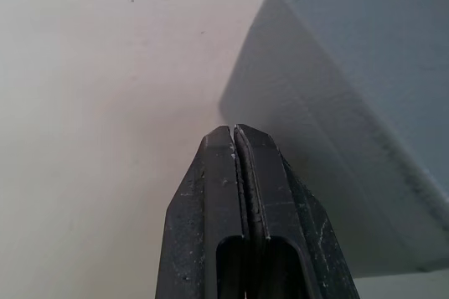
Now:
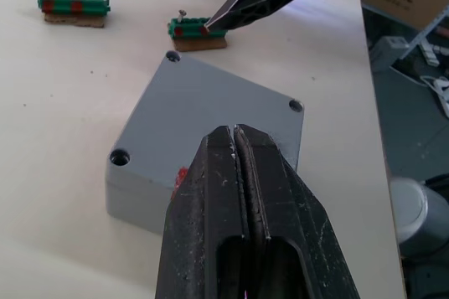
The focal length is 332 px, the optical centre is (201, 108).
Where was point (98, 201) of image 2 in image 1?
hidden
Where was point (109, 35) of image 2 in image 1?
out of view
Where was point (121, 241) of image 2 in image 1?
hidden
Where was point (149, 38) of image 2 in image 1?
out of view
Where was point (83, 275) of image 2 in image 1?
hidden
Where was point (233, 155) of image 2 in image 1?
on the gripper
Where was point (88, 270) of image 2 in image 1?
hidden
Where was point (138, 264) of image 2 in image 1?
hidden
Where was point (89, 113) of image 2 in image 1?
[211, 27]
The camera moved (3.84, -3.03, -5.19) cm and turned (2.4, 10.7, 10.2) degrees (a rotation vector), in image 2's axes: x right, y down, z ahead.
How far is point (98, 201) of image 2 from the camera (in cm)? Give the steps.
Match in image 1: hidden, so can't triangulate
Depth ≈ 16.8 cm
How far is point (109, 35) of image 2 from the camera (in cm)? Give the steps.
Match in image 1: out of view, so can't triangulate
Depth ≈ 23.9 cm
